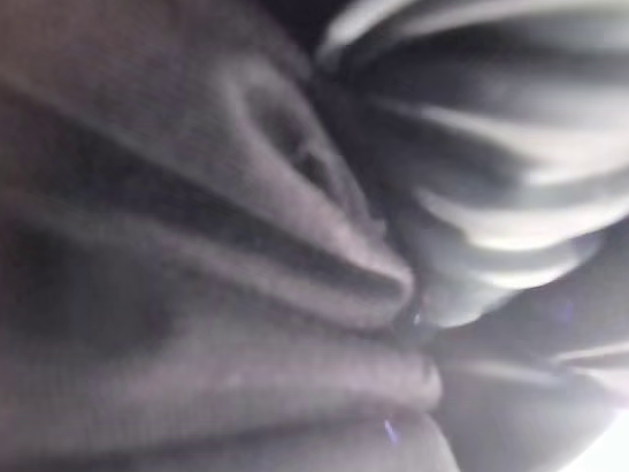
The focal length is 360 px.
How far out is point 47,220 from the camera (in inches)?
2.09

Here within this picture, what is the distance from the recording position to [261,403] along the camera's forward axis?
6.0 cm

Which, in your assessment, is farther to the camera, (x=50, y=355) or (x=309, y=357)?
(x=309, y=357)

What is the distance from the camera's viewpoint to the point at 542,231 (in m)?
0.078

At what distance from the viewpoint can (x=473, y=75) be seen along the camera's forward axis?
0.190 feet

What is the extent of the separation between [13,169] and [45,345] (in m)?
0.023

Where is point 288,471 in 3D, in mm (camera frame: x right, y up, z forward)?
(-5, -41, 60)

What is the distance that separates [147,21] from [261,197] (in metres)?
0.027

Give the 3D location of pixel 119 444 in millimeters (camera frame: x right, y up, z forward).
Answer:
(-27, -28, 47)

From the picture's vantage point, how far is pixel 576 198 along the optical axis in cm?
7.0

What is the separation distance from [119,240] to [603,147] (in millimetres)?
80

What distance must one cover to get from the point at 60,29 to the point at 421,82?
5.2 cm

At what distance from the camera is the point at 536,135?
0.224 feet

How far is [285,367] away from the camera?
6.1 cm

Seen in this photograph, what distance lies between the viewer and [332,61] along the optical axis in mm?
62

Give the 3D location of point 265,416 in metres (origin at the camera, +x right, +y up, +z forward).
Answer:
(-0.009, -0.032, 0.061)

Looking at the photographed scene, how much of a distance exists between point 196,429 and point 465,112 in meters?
0.071

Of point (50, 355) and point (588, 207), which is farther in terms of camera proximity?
point (588, 207)

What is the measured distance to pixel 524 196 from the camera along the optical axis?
77 mm

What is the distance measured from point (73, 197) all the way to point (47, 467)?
0.121 ft

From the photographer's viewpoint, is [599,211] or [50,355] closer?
[50,355]
